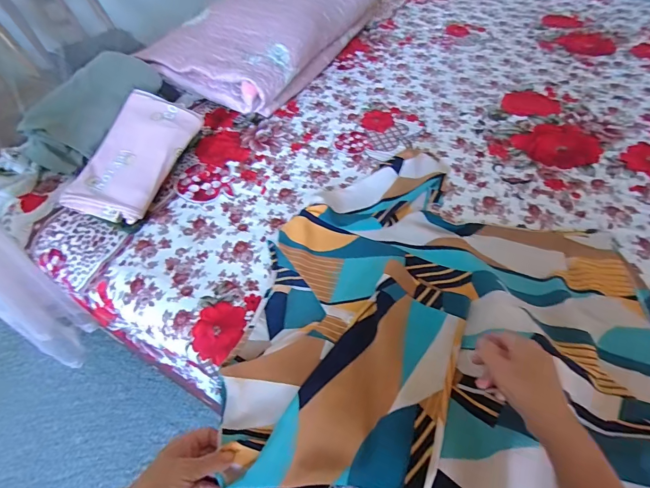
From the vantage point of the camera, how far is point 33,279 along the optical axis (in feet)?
2.361

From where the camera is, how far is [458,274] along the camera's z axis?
21.96 inches

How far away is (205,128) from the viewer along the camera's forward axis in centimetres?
81.4

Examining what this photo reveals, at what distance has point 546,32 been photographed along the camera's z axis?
3.771 feet

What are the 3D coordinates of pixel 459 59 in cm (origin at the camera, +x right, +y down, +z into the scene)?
(38.2, -52.8, 103.1)

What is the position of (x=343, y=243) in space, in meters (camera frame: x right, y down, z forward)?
(0.031, -0.001, 0.607)

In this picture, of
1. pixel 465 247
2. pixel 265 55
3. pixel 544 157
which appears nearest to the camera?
pixel 465 247

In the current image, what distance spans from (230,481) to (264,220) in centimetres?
38.5

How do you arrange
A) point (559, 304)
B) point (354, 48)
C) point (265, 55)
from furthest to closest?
1. point (354, 48)
2. point (265, 55)
3. point (559, 304)

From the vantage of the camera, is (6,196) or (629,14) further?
(629,14)

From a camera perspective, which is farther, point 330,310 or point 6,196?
point 6,196

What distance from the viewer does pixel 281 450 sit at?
1.431ft

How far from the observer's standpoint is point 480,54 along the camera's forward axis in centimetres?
105.9

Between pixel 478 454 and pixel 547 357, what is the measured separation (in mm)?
136

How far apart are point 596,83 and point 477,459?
39.45 inches

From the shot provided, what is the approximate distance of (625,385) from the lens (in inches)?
18.46

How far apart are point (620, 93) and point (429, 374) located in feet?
3.053

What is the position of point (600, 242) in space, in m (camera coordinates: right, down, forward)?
(0.444, -0.003, 0.597)

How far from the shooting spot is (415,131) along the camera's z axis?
31.85 inches

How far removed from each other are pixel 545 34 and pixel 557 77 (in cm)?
30.6

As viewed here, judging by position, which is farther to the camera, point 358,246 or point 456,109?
point 456,109

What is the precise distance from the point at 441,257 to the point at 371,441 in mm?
290

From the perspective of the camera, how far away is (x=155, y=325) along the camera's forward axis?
20.97 inches
